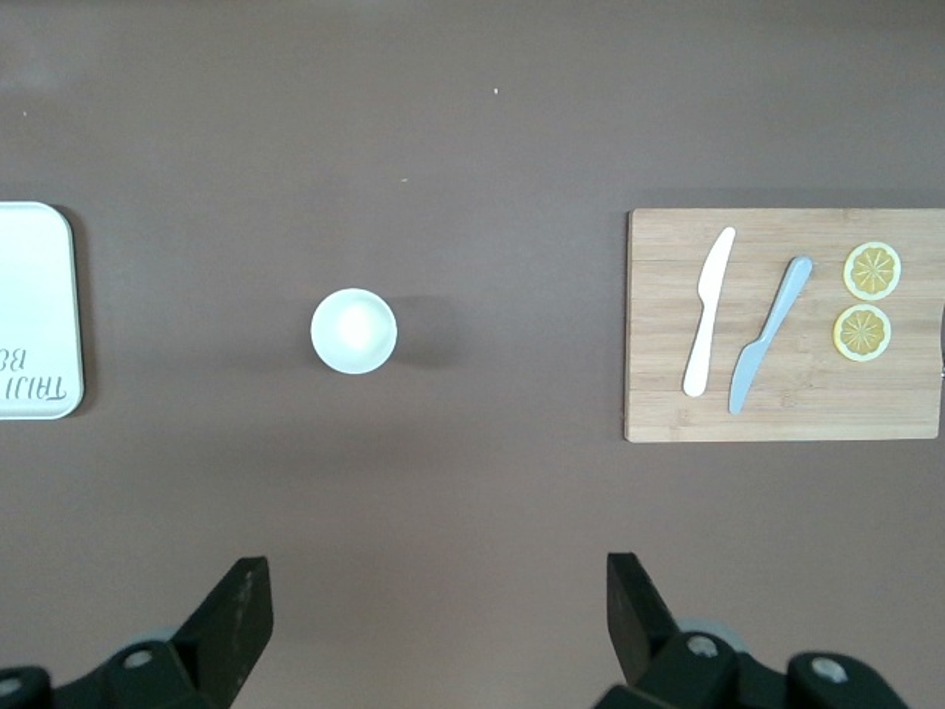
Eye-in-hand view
> From fingertips to the loose cup, what's the distance?
a: 105.9 cm
b: 36.8 cm
c: 62.4 cm
d: 21.7 cm
b
